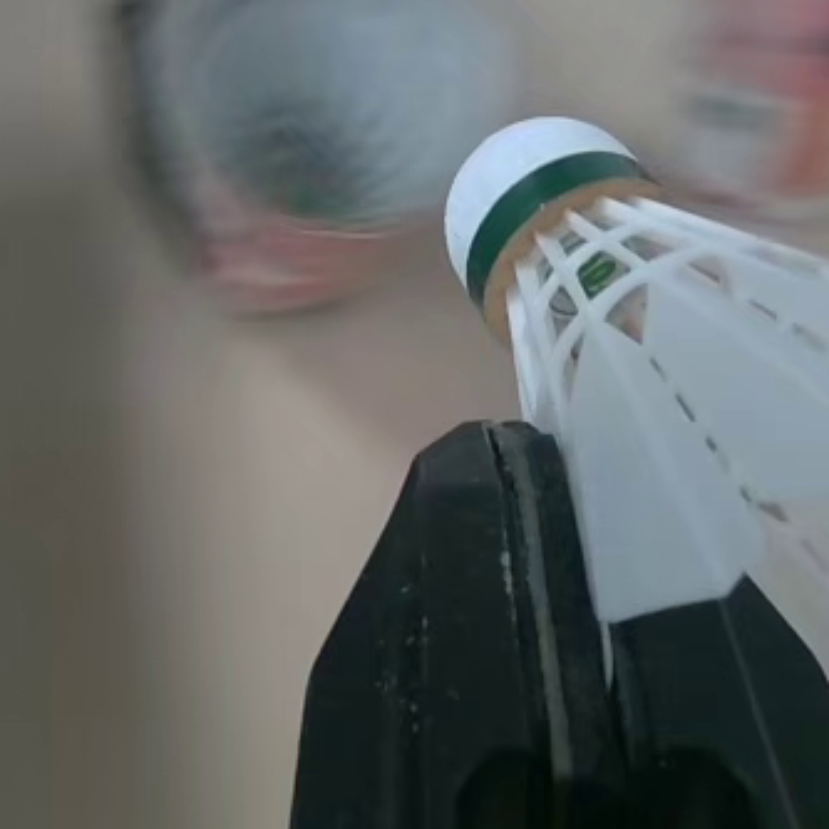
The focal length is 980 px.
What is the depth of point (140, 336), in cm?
30.1
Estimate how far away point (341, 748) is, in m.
0.058
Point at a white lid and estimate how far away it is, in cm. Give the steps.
Pixel: (529, 145)
Edges: (447, 233), (592, 124)
Apparent size = sqrt((592 - 447)^2 + (233 - 124)^2) = 181 px
Physical size ≈ 2.2 cm
Distance = focal length * physical size / apparent size = 980 * 2.2 / 181 = 11.9 cm
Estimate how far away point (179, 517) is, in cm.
25.7
